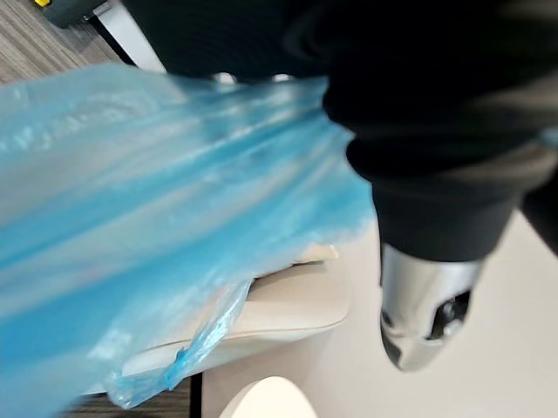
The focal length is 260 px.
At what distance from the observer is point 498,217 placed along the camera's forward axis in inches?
2.96

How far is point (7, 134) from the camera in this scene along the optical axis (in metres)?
0.131

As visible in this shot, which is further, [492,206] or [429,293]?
[429,293]

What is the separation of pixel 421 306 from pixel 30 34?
1.471m

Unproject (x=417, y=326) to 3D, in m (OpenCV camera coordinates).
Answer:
(0.052, 0.044, 0.106)

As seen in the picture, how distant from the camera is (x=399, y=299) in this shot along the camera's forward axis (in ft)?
0.338

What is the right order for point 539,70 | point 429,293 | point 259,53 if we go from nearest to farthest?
point 539,70 → point 259,53 → point 429,293

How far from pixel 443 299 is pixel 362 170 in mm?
56

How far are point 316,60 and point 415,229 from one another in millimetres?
59

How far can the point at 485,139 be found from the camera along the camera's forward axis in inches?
2.37

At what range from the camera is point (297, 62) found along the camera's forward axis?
78 mm

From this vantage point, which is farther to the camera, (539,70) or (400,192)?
(400,192)

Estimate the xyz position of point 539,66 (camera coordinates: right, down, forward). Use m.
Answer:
(0.047, -0.028, 0.048)

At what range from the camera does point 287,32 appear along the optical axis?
0.060 metres

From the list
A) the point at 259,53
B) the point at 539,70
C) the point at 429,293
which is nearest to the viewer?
the point at 539,70

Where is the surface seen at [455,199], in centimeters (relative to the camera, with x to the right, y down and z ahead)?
(4.5, -0.4, 7.1)

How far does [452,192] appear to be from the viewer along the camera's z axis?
2.72 inches

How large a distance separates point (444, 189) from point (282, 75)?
5.9 centimetres

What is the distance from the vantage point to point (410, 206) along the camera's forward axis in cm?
8.0

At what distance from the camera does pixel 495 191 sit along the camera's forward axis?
67 millimetres

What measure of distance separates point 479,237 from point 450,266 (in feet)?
0.041

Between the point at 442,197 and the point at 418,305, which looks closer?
the point at 442,197

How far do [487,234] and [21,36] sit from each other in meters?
1.435
